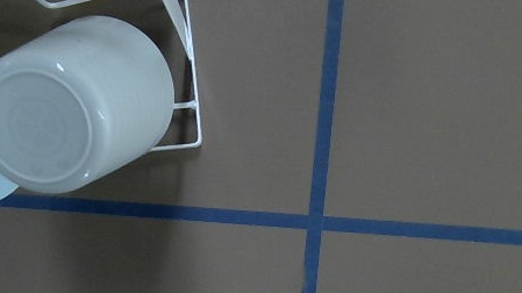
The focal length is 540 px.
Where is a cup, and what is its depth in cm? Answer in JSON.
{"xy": [76, 102], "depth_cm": 20.2}
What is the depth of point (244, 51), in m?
0.356
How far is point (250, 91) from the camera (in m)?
0.358
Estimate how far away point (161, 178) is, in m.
0.367
